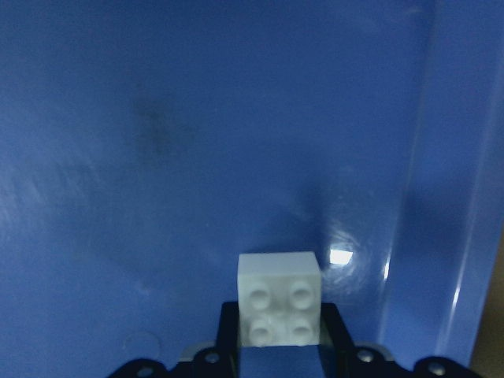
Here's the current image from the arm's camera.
Question: In the end effector's frame, what displacement reaches the block? Tell me briefly.
Answer: Shift 0.3 centimeters left, 2.4 centimeters up and 1.9 centimeters back.

